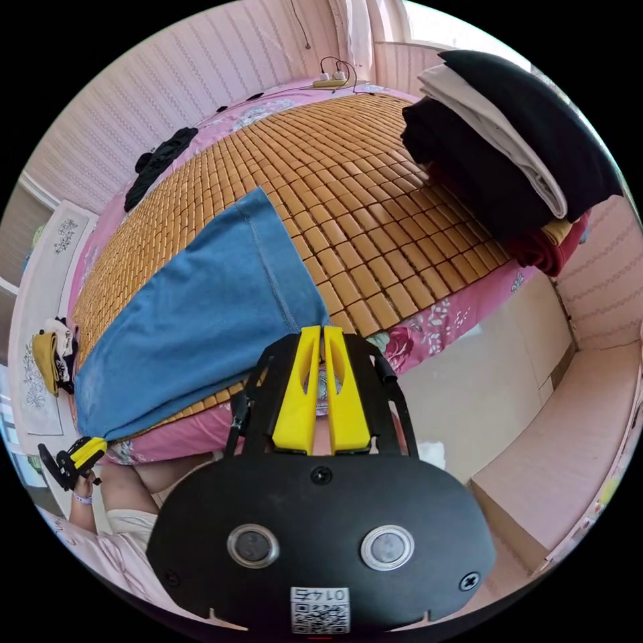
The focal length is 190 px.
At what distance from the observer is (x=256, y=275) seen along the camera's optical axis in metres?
0.22

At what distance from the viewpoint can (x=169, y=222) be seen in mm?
328

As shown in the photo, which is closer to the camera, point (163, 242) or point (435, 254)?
point (435, 254)

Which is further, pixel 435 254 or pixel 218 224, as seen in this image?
pixel 218 224

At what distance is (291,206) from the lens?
9.77 inches

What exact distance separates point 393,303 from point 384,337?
1.54 inches

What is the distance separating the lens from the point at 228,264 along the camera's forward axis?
0.23 m

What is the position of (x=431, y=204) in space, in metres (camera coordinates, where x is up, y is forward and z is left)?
(0.178, 0.212, -0.159)

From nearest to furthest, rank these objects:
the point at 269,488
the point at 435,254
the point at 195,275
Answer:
the point at 269,488 → the point at 435,254 → the point at 195,275

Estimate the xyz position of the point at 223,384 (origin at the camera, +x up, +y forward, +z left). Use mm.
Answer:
(-71, 209, 123)

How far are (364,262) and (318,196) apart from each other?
13.8 cm

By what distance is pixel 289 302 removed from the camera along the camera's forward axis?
209mm

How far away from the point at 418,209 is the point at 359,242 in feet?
0.35

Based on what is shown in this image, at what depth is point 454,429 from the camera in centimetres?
58.4

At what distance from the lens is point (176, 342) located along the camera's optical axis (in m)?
0.23

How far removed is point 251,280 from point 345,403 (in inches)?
7.96

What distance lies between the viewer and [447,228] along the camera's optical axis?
202 mm

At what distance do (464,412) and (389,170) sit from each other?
840 millimetres

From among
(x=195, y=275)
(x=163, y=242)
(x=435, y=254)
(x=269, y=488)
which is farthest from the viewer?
(x=163, y=242)

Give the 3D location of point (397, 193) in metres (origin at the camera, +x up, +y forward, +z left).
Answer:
(0.200, 0.225, -0.113)

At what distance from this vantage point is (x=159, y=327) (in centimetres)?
24.3

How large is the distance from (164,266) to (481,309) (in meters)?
0.52

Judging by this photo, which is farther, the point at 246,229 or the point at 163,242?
the point at 163,242
